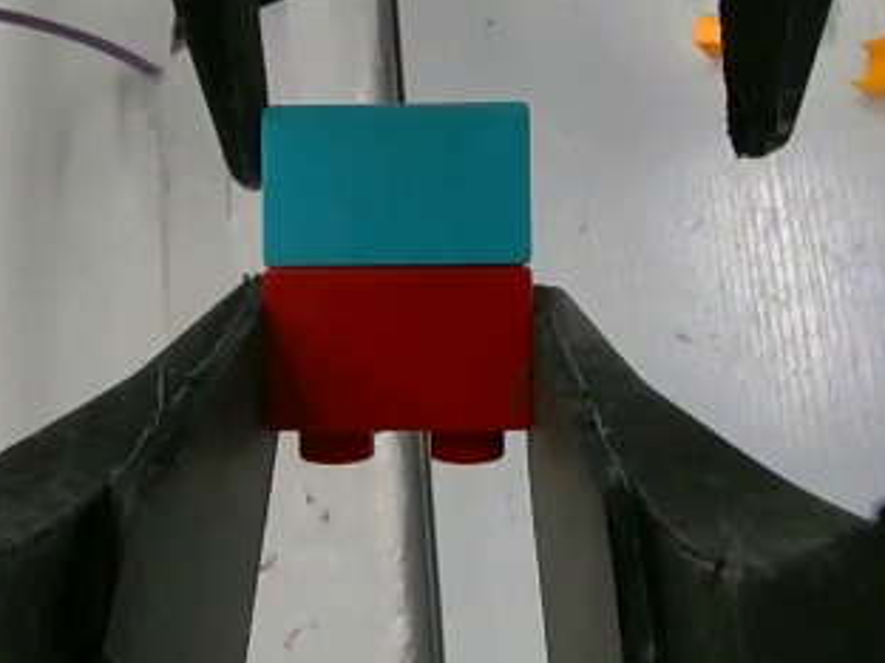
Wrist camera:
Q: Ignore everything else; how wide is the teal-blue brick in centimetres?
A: I'd say 1.8cm.
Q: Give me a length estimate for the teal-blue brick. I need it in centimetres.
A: Somewhere around 3.1cm.
